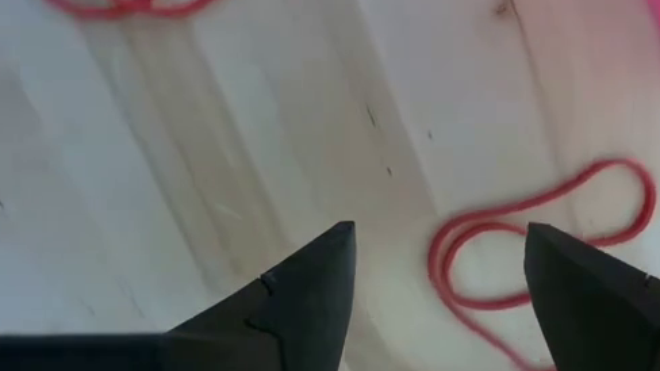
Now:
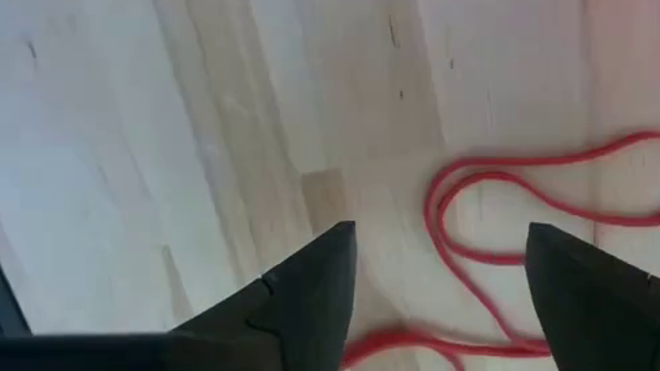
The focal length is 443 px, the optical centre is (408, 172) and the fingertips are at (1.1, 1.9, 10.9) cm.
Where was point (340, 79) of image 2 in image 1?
[328, 167]
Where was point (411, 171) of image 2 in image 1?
[411, 238]
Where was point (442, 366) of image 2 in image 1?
out of view
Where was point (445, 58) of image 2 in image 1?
[423, 131]
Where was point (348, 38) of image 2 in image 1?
[330, 129]
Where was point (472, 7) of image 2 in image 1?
[438, 82]
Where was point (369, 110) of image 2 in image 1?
[362, 190]
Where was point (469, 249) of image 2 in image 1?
[477, 300]
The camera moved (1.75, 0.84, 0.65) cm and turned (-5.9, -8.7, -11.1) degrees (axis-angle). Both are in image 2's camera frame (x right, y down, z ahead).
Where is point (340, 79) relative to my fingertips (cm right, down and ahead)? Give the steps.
In image 1: (328, 167)
Lens distortion: small
With the camera's turn undone = (328, 167) rotated by (5.9, 8.7, 11.1) degrees = (402, 113)
Shift in x = 402 - 340 = 62 px
Pixels from centre = 402 - 408 = -6 px
Depth = (focal length * move right - pixels from centre * move ahead) / shift = (443 * 1.75 - (-6) * 0.65) / 62 = (775.25 - (-3.9)) / 62 = 779.15 / 62 = 12.6 cm
Right of the camera = (x - centre x) * depth / focal length = (340 - 408) * 12.6 / 443 = -1.9 cm
Down from the camera = (y - centre y) * depth / focal length = (79 - 172) * 12.6 / 443 = -2.6 cm
From the fingertips = (right, down, depth) - fingertips = (-1.9, -2.6, 12.6) - (1.1, 1.9, 10.9) = (-3.0, -4.5, 1.7) cm
Would the fingertips close on that exact spot? no
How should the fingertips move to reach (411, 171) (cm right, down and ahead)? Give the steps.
In image 1: (411, 238)
Lens distortion: small
With the camera's turn undone = (411, 238) rotated by (5.9, 8.7, 11.1) degrees = (470, 198)
Shift in x = 470 - 411 = 59 px
Pixels from centre = 470 - 408 = 62 px
Depth = (focal length * move right - pixels from centre * move ahead) / shift = (443 * 1.75 - 62 * 0.65) / 59 = (775.25 - 40.3) / 59 = 734.95 / 59 = 12.5 cm
Right of the camera = (x - centre x) * depth / focal length = (411 - 408) * 12.5 / 443 = 0.1 cm
Down from the camera = (y - centre y) * depth / focal length = (171 - 172) * 12.5 / 443 = 0.0 cm
From the fingertips = (right, down, depth) - fingertips = (0.1, 0.0, 12.5) - (1.1, 1.9, 10.9) = (-1.0, -1.9, 1.6) cm
Would the fingertips close on that exact spot? no
